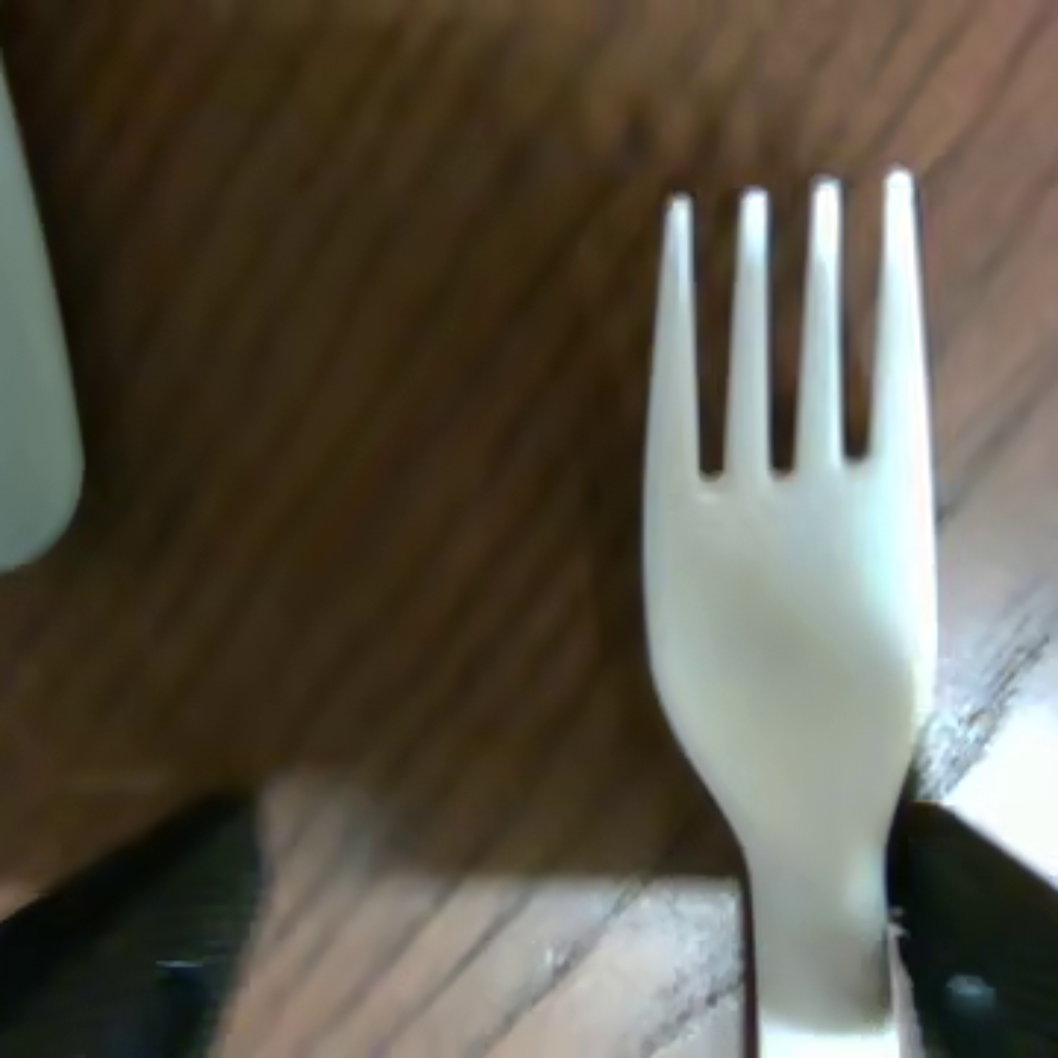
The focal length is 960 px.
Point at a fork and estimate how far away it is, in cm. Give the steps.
Location: (794, 601)
Opposite edges: (645, 622), (935, 611)
Size in the image = sqrt((935 - 645)^2 + (622 - 611)^2) = 290 px
Actual size: about 2.7 cm
Distance from the camera = focal length * actual size / size in the image = 960 * 2.7 / 290 = 8.9 cm
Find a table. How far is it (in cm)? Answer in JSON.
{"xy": [374, 412], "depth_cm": 8.7}
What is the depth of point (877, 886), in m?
0.092
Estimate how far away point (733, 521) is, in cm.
8.5
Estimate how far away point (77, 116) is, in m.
0.081
